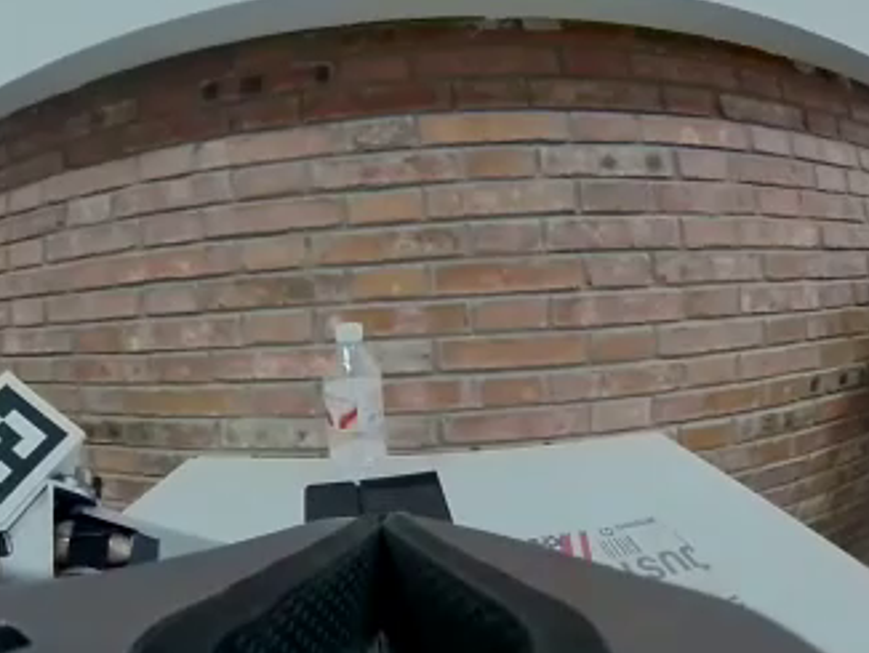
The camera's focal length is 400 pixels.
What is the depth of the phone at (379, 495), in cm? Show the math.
True span ≈ 12.1 cm
Edges: (305, 495), (443, 495)
Apparent span = 443 − 305 = 138 px
Distance = focal length × true span ÷ apparent span = 400 × 12.1 ÷ 138 = 35.1 cm
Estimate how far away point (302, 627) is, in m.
0.070
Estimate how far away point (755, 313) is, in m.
0.582
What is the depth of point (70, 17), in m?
0.480
